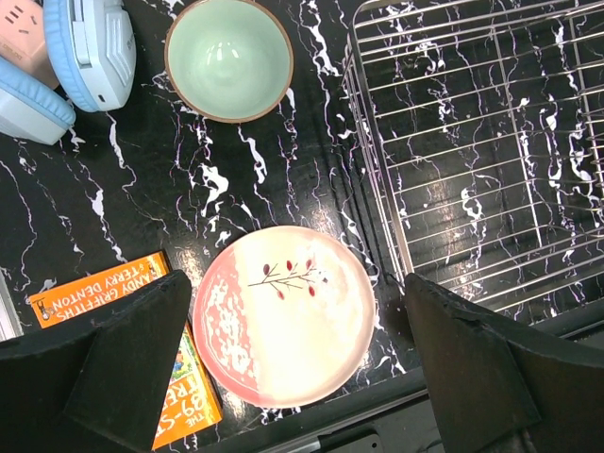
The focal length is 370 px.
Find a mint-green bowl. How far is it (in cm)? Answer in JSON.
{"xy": [229, 56], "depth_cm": 37.6}
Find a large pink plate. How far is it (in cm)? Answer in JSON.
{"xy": [284, 311], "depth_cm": 42.4}
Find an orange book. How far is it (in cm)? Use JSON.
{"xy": [192, 410], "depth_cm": 39.4}
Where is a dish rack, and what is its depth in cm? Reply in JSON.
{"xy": [477, 106], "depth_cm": 46.2}
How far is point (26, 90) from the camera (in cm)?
29.8
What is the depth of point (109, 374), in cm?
8.5
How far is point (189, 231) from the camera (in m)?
0.409
